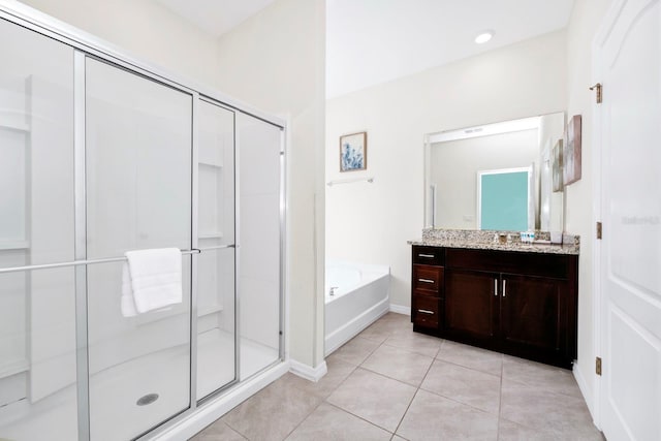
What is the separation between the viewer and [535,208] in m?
2.58

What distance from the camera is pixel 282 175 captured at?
6.79 ft

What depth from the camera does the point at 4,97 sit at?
1.27m

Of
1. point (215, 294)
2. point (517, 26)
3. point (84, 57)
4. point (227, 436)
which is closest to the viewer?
point (84, 57)

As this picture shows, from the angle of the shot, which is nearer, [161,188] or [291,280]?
[161,188]

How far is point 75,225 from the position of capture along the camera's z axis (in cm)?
117

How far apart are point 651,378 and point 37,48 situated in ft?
8.89

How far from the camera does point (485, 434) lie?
1.45m

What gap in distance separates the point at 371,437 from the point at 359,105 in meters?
3.30

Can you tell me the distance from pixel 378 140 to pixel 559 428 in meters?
2.88

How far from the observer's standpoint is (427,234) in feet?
10.1

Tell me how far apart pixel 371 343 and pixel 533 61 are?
290 cm

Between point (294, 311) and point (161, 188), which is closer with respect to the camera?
point (161, 188)

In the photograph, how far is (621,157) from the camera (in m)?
1.27

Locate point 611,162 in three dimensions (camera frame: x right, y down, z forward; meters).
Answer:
(1.36, -0.28, 1.37)

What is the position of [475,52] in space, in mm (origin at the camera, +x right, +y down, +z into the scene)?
(1412, -1638, 2764)

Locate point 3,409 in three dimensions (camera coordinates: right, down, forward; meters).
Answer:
(-1.60, 0.93, 1.39)

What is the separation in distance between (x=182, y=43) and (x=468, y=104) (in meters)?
2.69

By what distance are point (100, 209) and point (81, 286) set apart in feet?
1.93

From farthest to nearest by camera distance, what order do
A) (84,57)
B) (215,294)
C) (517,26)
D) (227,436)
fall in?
(517,26)
(215,294)
(227,436)
(84,57)

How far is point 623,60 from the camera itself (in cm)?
124

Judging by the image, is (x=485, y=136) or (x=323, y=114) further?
(x=485, y=136)

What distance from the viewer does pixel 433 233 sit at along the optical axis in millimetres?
3062
